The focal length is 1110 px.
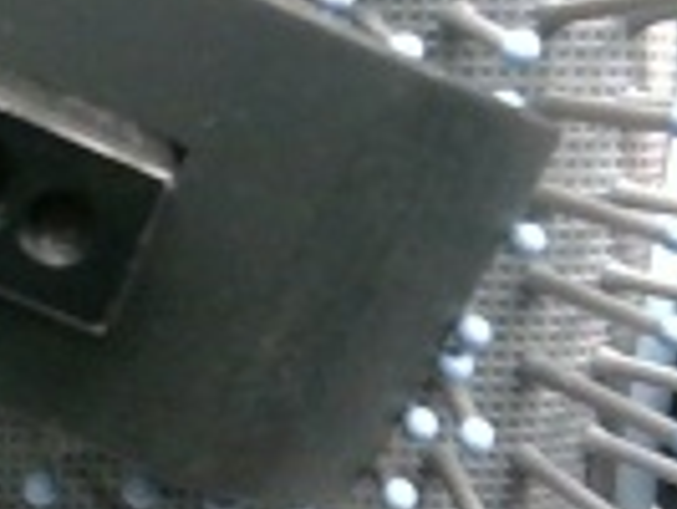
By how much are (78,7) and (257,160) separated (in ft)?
0.035

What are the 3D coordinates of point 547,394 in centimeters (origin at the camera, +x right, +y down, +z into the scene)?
(1.5, 1.0, 8.7)

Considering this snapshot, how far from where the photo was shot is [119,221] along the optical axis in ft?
0.161

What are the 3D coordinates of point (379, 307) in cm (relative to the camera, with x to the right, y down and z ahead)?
(0.2, 0.3, 5.4)

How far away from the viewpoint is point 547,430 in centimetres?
8.8

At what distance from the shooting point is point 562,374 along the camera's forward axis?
0.086 m

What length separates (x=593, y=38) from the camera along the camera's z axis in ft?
0.274

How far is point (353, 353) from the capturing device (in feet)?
0.178

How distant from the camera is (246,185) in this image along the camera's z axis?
0.051 metres

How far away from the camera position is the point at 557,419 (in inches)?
3.47

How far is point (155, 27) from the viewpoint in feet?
0.159

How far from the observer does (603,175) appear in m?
0.086

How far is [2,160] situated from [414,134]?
0.019 m

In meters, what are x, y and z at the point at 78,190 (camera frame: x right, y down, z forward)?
(-0.012, -0.003, 0.049)

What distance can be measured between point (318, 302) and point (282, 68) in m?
0.011
